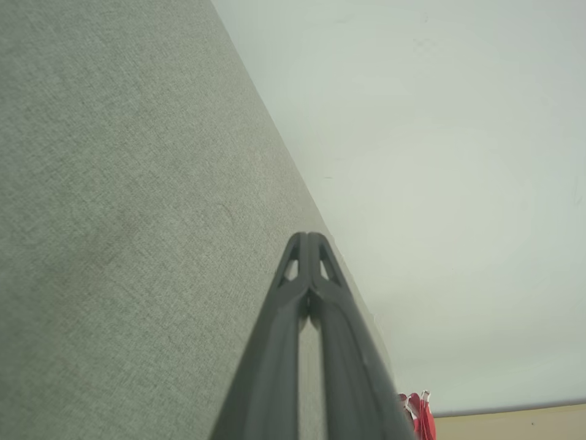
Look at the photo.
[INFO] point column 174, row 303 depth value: 173 millimeters
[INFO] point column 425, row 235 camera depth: 731 millimeters
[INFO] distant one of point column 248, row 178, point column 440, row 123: point column 440, row 123
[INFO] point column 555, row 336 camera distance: 884 millimeters
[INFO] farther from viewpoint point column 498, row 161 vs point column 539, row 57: point column 498, row 161
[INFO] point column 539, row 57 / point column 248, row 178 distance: 570 millimeters
